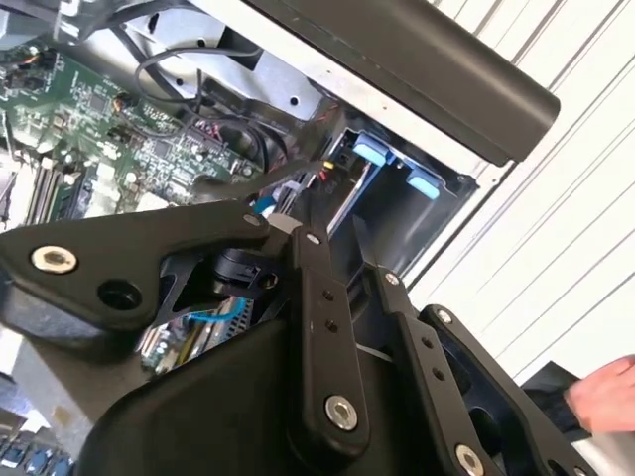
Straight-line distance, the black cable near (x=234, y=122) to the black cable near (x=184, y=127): 42 millimeters.
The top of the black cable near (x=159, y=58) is 95 millimeters above the table.
